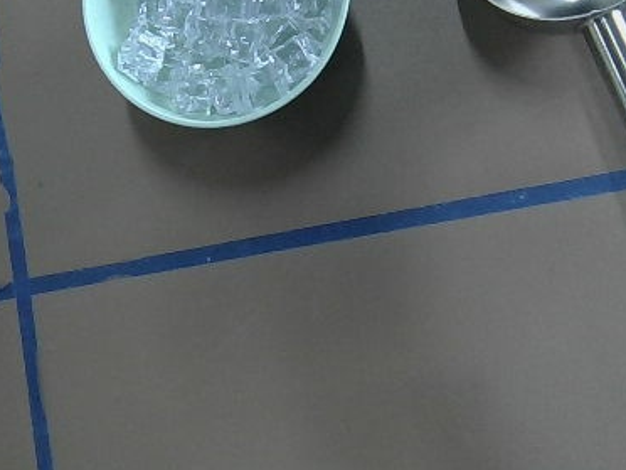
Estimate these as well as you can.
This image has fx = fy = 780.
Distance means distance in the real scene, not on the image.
need distance pixel (222, 314) to pixel (266, 327)
2.5 cm
Depth reading at pixel (355, 344)?
[a] 21.4 cm [b] 11.0 cm [c] 41.5 cm [d] 80.5 cm
[c]
In this picture, how far from the camera is pixel (266, 327)?
[a] 194.9 cm [b] 90.8 cm [c] 418.2 cm [d] 42.3 cm
[d]
So how far is pixel (251, 181) from pixel (381, 9)?
[a] 11.6 cm [b] 5.4 cm
[a]
How far does the camera sit from pixel (222, 314)?
[a] 42.7 cm [b] 22.2 cm [c] 11.6 cm
[a]
What's the depth of pixel (381, 9) in this frame?
[a] 41.1 cm [b] 63.9 cm
[a]
